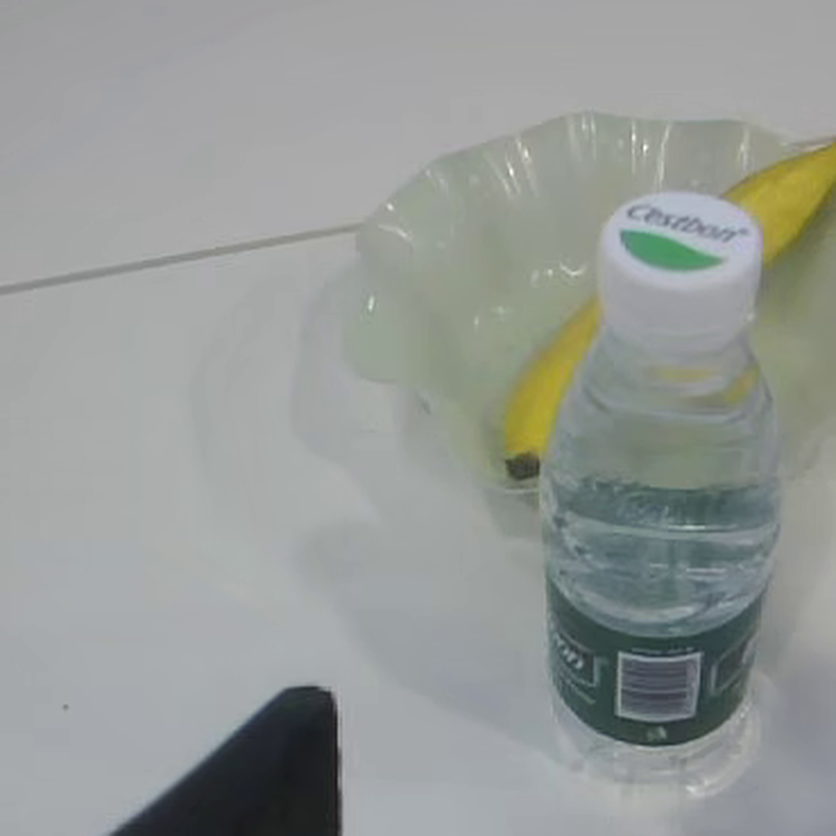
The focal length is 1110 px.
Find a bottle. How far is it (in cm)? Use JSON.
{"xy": [660, 465], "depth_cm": 24.0}
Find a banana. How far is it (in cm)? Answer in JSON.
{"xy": [782, 198], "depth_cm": 43.0}
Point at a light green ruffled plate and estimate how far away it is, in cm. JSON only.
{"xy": [479, 254], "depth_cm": 45.3}
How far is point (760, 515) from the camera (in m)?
0.26
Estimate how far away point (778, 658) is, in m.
0.36
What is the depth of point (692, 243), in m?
0.21
